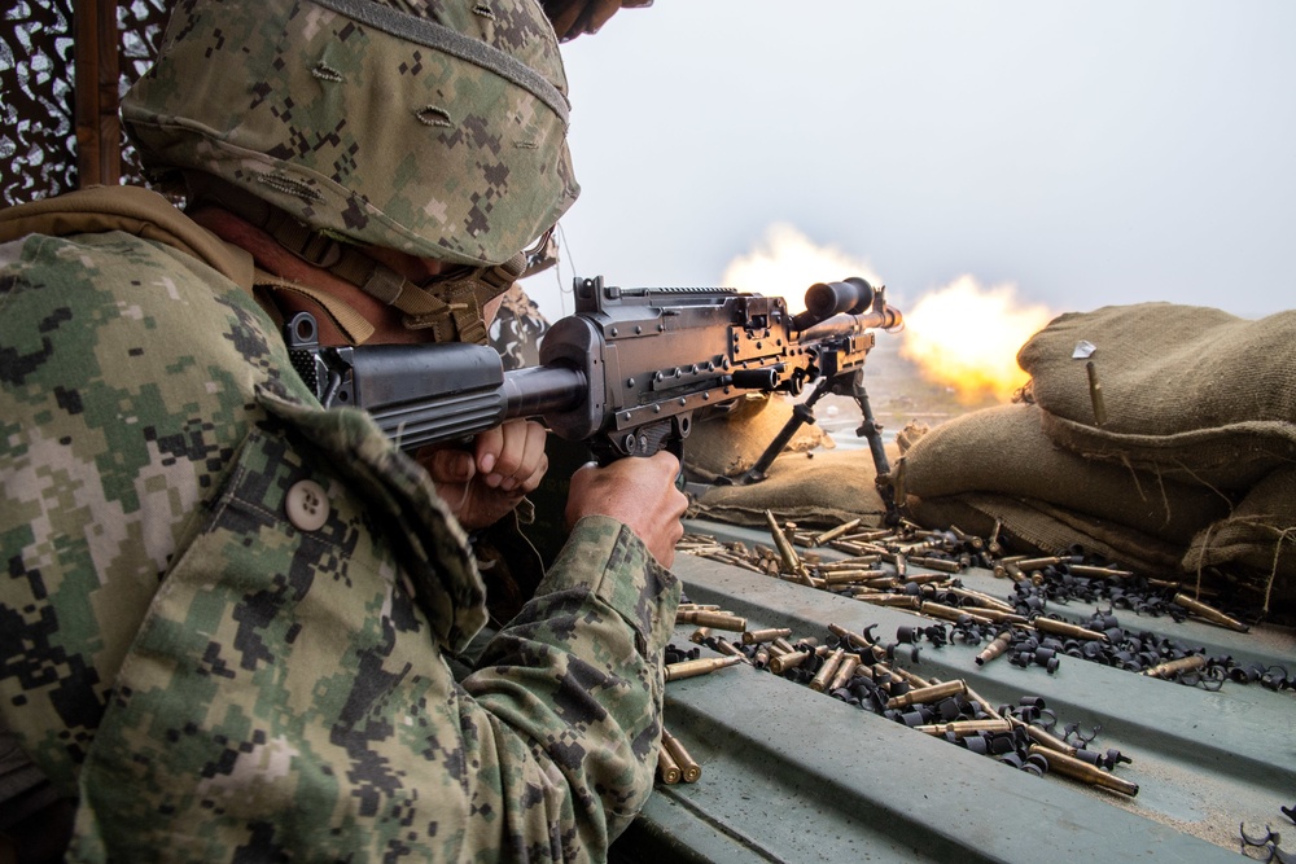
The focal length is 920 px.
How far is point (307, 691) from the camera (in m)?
0.373
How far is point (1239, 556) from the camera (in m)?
0.999
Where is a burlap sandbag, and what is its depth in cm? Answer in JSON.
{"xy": [1049, 474], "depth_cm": 125.6}
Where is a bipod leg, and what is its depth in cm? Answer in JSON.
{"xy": [875, 447], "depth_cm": 156.9}
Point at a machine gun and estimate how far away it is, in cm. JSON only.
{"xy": [617, 369], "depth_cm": 79.3}
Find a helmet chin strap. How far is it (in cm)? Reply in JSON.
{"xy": [372, 276], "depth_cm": 51.5}
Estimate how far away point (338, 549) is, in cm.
39.1
